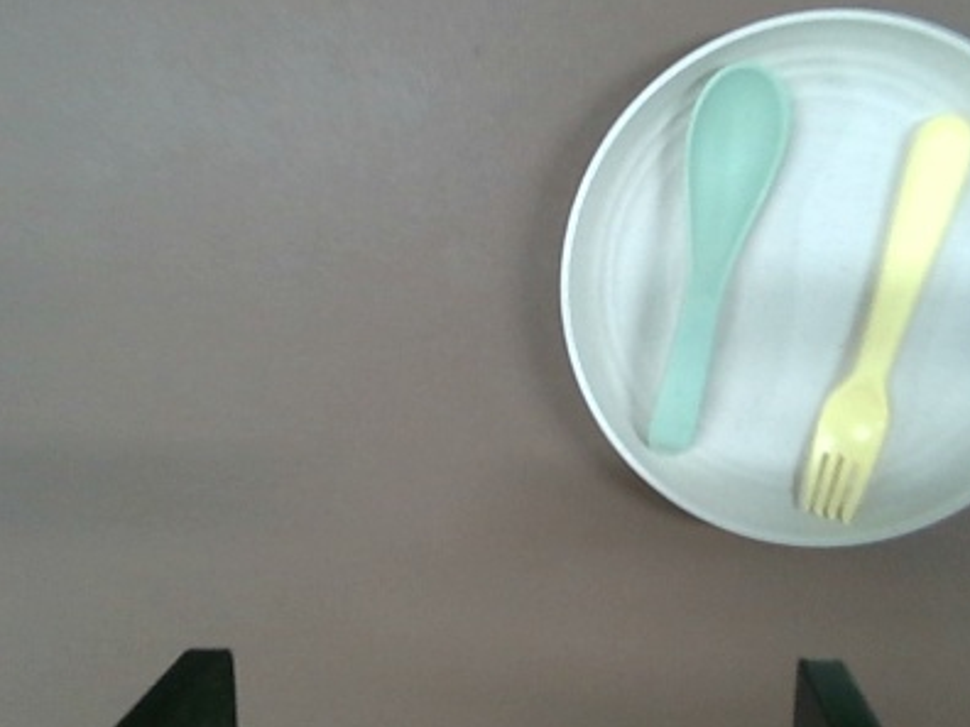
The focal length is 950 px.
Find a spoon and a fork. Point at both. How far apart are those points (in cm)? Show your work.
Spoon: at (740, 123), depth ≈ 35.4 cm
Fork: at (853, 417), depth ≈ 37.8 cm
Offset in the image plane ≈ 12.1 cm
Depth offset = 37.8 - 35.4 = 2.4 cm
Distance = sqrt(offset in the image plane^2 + depth offset^2) = sqrt(12.1^2 + 2.4^2) = 12.3 cm
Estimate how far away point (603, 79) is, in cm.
36.7
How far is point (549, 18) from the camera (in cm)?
36.3
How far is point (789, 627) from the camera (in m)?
0.401
